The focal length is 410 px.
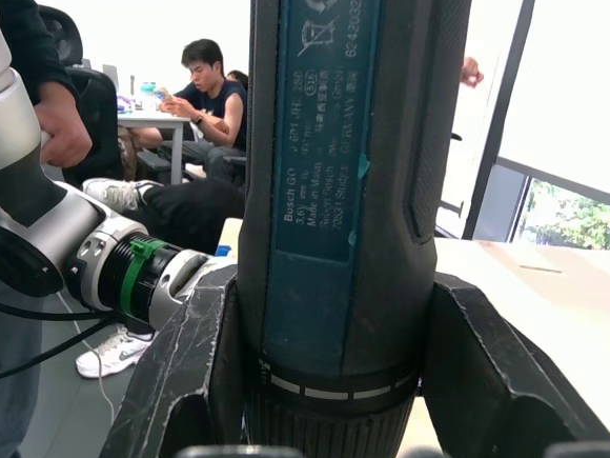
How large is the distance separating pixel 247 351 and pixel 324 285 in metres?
0.022

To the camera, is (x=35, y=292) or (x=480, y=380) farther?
(x=35, y=292)

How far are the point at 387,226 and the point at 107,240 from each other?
0.801 feet

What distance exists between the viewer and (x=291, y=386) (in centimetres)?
7.6

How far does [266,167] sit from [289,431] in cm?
5.1

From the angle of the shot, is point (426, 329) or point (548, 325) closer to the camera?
point (426, 329)

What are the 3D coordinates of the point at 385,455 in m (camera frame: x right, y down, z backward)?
(0.017, 0.048, -0.086)

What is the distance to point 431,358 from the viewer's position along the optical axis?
0.081m

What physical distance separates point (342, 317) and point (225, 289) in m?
0.023

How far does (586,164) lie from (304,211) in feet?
3.868

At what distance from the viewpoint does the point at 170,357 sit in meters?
0.062

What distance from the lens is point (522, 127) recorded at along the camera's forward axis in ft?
4.236

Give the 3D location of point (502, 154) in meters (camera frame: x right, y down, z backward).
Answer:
(0.663, -0.251, -1.392)

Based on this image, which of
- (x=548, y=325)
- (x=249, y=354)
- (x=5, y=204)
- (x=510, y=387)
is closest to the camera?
(x=510, y=387)

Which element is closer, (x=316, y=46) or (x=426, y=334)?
(x=316, y=46)

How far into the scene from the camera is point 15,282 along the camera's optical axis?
264mm

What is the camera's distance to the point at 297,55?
0.061 metres

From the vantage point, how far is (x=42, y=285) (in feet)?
0.871

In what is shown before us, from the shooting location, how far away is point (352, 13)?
0.191 feet

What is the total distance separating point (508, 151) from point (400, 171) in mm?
1463

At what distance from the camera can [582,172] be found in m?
1.021

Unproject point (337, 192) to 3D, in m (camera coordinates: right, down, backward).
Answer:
(0.005, -0.006, -0.064)

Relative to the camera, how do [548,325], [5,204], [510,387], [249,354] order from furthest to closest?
[548,325]
[5,204]
[249,354]
[510,387]
